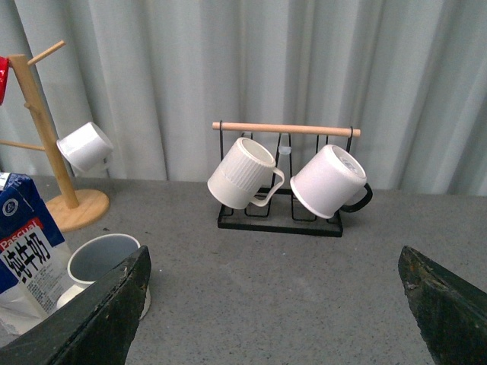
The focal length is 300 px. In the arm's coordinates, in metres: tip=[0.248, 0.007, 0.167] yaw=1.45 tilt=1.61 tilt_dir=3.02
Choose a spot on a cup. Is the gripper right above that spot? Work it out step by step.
Cup: at (103, 259)
Going straight down, the gripper lands: below the picture
Gap right in the picture: about -0.196 m
Gap up in the picture: about 0.222 m
Picture right, in the arm's axes = (cos(yaw), sin(yaw)) = (cos(1.45), sin(1.45)) = (0.121, 0.993)
Picture up, in the arm's axes = (-sin(yaw), cos(yaw)) = (-0.993, 0.121)
Move = gap right * picture right + gap up * picture up = -0.196 * (0.121, 0.993) + 0.222 * (-0.993, 0.121) = (-0.244, -0.168) m
Goal = tip + move = (0.248, 0.007) + (-0.244, -0.168) = (0.004, -0.161) m
Distance to move = sqrt((-0.244)^2 + (-0.168)^2) = 0.296 m
Lined up (within 0.02 m)? 0.296 >= 0.02, so no
